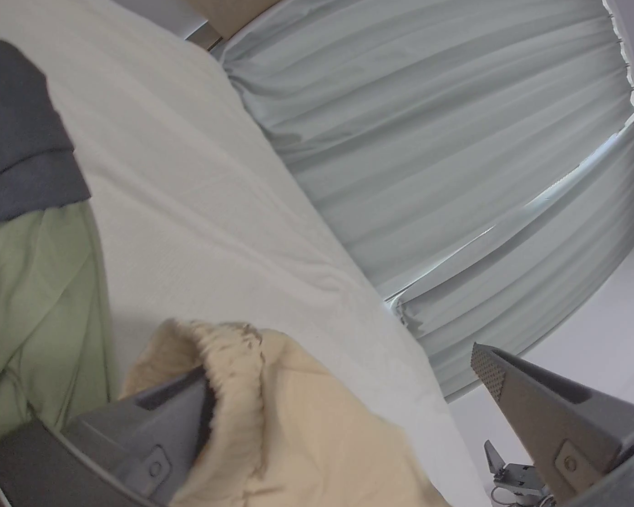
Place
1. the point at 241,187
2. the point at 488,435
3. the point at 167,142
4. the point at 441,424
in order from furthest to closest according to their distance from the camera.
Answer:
1. the point at 488,435
2. the point at 441,424
3. the point at 241,187
4. the point at 167,142

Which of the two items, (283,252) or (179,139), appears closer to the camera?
(179,139)

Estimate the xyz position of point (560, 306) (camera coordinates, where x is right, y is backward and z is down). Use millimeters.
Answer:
(1889, -1243, 474)

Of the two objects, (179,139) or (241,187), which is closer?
(179,139)

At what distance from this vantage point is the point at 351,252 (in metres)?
1.139

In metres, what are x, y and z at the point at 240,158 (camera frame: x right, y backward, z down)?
(-0.177, -0.506, -0.211)

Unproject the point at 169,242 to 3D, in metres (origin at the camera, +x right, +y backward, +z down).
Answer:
(-0.141, -0.211, -0.009)

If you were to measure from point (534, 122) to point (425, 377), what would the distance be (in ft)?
4.550

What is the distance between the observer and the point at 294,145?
2.932 feet

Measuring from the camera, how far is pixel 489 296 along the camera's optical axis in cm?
122.1

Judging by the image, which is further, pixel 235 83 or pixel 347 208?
pixel 347 208

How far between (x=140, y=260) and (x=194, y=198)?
128 millimetres

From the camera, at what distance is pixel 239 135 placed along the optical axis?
577 millimetres

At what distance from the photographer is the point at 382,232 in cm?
108.3

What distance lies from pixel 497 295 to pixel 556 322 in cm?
89.4

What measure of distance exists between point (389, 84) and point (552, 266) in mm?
1558

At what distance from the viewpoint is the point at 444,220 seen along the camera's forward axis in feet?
3.387

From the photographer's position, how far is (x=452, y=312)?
1.279m

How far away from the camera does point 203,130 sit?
38.6 cm

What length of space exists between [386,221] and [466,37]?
94.0cm

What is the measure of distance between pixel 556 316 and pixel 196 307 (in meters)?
2.336

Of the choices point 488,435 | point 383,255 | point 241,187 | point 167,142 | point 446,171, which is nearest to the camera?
point 167,142

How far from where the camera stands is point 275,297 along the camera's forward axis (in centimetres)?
33.2
